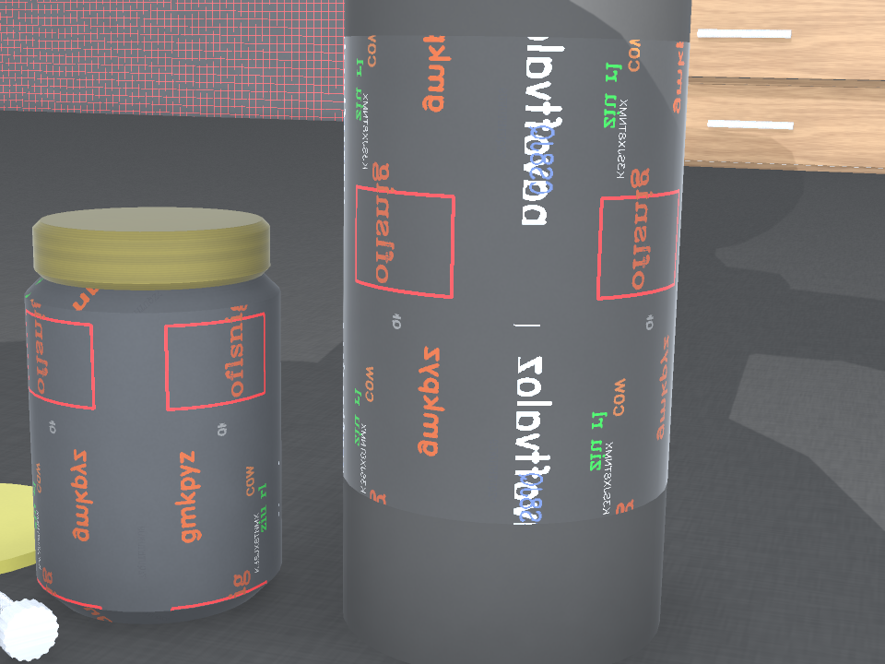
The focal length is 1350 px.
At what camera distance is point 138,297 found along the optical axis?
1.126 feet

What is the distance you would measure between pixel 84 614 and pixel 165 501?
1.74 inches

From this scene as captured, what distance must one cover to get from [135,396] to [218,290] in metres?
0.035

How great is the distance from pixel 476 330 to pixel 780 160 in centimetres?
182.5

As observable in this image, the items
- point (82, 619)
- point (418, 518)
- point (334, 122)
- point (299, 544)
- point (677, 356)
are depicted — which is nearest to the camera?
point (418, 518)

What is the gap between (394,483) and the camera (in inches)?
13.24

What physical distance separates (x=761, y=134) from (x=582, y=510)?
181.6 centimetres

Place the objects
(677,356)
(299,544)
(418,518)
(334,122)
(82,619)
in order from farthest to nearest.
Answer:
1. (334,122)
2. (677,356)
3. (299,544)
4. (82,619)
5. (418,518)

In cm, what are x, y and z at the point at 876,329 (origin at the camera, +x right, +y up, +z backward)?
(25.5, 0.1, -79.7)

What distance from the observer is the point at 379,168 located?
0.326 m

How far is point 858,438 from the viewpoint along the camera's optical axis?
56.0cm

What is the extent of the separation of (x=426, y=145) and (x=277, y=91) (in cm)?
332.3

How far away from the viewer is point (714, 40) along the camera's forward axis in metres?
1.894

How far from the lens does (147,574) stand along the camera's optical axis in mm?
354

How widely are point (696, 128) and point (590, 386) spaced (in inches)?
71.83

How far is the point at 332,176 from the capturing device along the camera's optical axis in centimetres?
180.0

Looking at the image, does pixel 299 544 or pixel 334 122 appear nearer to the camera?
pixel 299 544

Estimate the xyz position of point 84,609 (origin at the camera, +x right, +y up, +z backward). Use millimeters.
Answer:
(-96, -74, -361)

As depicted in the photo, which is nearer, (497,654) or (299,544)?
(497,654)

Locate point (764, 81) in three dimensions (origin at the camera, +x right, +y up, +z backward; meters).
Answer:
(0.488, 0.379, -2.051)

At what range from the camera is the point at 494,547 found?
0.328 metres

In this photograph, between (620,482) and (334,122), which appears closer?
(620,482)

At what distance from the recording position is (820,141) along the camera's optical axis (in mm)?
2030
